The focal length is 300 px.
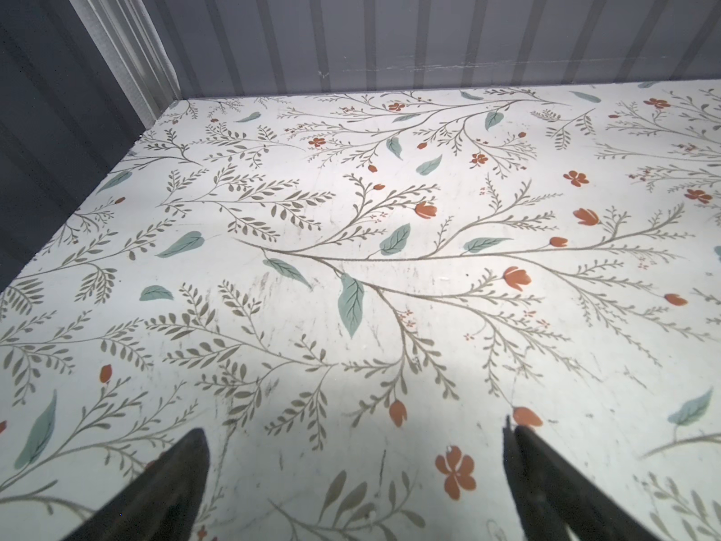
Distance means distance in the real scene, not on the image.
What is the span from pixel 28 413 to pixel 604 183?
376 mm

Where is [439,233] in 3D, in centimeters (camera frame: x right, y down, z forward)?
(5.3, -2.3, 20.4)

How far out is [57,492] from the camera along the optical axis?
0.426 feet

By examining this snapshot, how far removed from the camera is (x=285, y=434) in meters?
0.138

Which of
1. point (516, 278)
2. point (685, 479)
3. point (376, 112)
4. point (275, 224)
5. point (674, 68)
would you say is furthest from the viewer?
point (674, 68)

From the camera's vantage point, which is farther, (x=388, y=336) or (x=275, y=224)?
(x=275, y=224)

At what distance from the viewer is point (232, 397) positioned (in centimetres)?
14.9

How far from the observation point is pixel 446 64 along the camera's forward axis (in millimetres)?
351

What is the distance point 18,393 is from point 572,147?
1.305 ft

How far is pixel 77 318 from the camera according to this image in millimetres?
183

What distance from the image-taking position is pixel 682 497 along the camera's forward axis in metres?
0.117

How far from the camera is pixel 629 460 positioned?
0.125 meters

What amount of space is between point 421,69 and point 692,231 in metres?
0.292

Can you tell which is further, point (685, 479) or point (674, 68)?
point (674, 68)

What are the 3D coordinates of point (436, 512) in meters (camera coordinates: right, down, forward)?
(0.030, 0.088, 0.118)

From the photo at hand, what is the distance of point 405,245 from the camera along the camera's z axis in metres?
0.200

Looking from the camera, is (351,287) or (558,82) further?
(558,82)

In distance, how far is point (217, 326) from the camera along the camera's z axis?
0.173 meters

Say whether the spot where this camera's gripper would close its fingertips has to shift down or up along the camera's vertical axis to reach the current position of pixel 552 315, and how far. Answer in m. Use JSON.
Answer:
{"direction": "up", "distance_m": 0.028}

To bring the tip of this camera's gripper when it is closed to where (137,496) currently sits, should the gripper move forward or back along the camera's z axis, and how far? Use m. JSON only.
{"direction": "back", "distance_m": 0.028}

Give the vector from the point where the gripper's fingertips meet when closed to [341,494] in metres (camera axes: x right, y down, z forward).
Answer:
(-0.006, 0.035, 0.030)

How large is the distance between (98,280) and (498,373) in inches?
9.88

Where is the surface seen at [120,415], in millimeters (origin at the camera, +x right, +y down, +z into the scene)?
(-118, 67, 147)

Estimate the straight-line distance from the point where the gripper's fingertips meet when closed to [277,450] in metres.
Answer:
0.059

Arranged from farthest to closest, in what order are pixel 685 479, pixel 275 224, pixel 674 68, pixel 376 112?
pixel 674 68 > pixel 376 112 > pixel 275 224 > pixel 685 479

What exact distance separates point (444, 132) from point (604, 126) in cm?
13.6

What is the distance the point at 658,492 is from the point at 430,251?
0.140m
